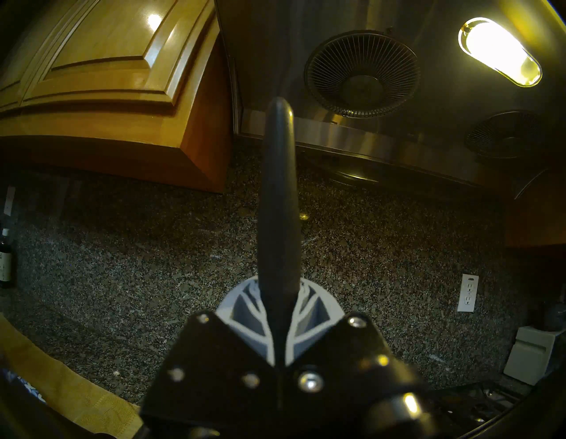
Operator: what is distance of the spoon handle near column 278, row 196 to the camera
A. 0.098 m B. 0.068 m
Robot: A
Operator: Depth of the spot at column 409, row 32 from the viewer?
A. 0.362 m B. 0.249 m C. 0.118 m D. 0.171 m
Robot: B
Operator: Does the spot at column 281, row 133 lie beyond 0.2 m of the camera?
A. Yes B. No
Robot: B
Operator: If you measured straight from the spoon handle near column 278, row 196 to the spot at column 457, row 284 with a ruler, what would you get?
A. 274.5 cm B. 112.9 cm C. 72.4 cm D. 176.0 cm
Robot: C
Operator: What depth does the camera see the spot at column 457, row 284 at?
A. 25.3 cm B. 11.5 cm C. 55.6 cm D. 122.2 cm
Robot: C
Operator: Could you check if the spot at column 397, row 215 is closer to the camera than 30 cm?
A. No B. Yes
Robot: A
